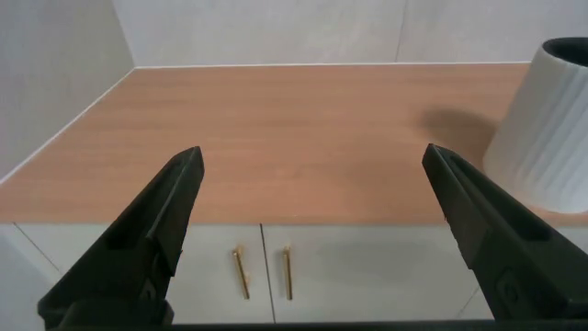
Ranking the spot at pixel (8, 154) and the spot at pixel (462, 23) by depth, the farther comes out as the spot at pixel (462, 23).
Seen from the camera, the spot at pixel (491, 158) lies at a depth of 48.7 cm.
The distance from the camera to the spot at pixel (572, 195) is 43.3 cm.
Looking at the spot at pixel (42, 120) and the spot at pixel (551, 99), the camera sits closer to the spot at pixel (551, 99).
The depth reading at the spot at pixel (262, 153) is 55.4 cm.
